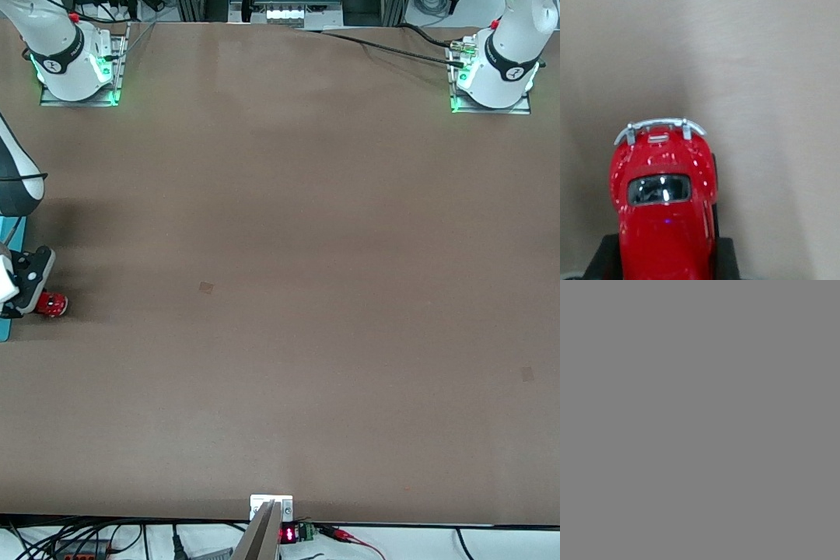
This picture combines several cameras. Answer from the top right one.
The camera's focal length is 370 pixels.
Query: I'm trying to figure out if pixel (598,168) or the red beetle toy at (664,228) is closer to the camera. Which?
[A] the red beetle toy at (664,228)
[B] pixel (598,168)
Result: A
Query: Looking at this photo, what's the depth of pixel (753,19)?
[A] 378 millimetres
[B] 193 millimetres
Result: B
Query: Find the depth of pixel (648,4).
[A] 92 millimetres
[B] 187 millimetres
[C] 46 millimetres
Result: B
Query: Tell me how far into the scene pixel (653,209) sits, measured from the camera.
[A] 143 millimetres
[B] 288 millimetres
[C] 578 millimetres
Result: A
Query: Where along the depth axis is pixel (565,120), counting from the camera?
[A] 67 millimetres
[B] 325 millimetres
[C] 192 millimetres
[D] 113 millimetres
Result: C
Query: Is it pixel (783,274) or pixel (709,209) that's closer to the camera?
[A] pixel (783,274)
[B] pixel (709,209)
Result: B
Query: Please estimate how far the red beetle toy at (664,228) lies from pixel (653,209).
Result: 8 millimetres
